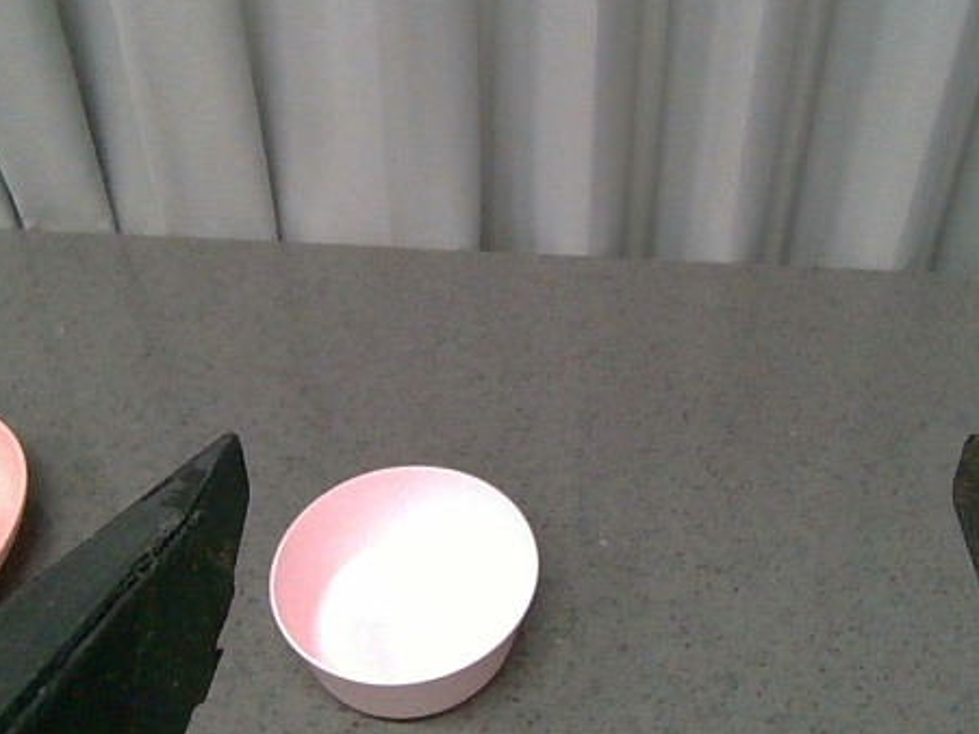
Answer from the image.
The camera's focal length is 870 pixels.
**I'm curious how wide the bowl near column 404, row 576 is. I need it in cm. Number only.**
11.7

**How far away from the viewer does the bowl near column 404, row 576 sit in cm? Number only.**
44.5

